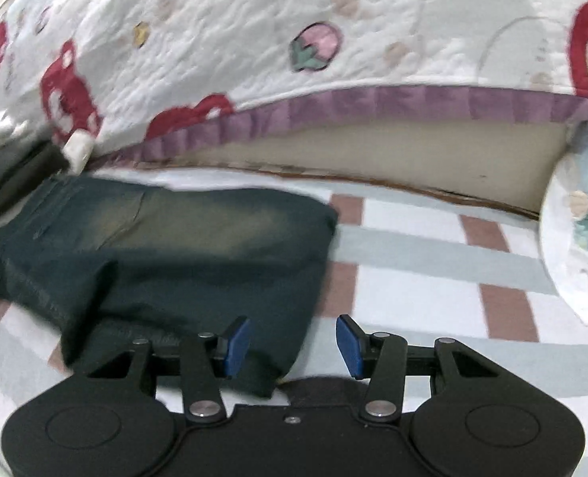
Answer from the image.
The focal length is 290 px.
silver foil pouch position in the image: Silver foil pouch not found.
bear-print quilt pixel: (253,51)
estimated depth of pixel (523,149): 30.8 centimeters.
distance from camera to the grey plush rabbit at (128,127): Not in the image.
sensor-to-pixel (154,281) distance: 23.7 centimeters.
